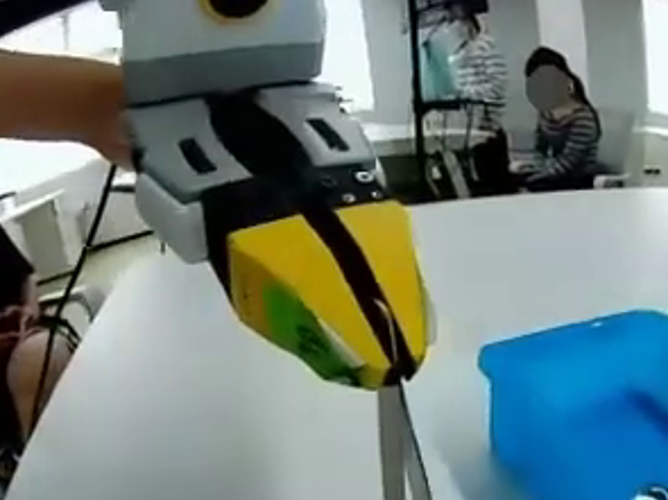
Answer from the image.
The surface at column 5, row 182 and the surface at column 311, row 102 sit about 5059 mm from each other.
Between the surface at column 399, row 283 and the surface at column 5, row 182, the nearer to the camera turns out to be the surface at column 399, row 283.
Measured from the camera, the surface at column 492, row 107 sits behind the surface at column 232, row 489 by 1972 mm.
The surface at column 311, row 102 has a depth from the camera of 174 mm.
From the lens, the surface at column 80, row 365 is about 373 mm away.
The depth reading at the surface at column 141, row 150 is 144 mm.
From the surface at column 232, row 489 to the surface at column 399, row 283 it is 161 mm.
